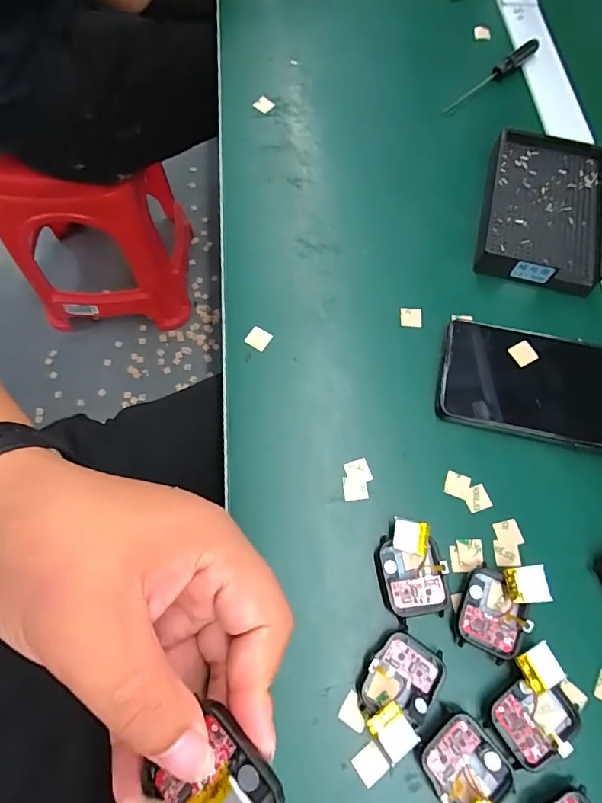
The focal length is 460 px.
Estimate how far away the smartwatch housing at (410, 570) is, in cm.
27.5
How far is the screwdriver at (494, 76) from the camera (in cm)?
44.1
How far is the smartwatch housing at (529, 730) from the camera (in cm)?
24.9
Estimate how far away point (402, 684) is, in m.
0.249
